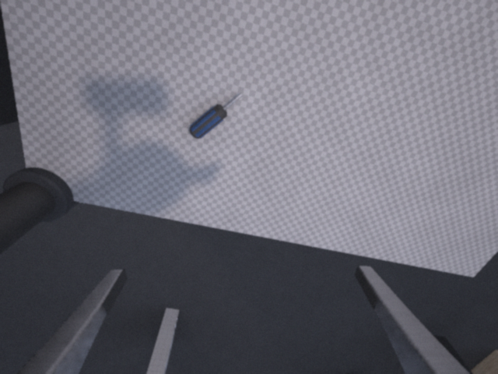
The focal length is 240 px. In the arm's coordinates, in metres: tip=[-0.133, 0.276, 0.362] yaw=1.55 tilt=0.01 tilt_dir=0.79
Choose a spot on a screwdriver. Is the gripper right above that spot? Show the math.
Screwdriver: at (210, 119)
Spot straight below the gripper: (240, 125)
Offset right in the picture ≈ -0.040 m
Offset up in the picture ≈ 0.012 m
Picture right, in the arm's axes = (cos(yaw), sin(yaw)) = (cos(1.55), sin(1.55)) = (0.021, 1.000)
Picture up, in the arm's axes = (-sin(yaw), cos(yaw)) = (-1.000, 0.021)
Move = offset right × picture right + offset up × picture up = -0.040 × (0.021, 1.000) + 0.012 × (-1.000, 0.021) = (-0.013, -0.040) m
Goal = tip + move = (-0.133, 0.276) + (-0.013, -0.040) = (-0.146, 0.236) m
Length of the move = √((-0.013)² + (-0.040)²) = 0.042 m
Lined up (within 0.02 m)? 0.042 ≥ 0.02, so no
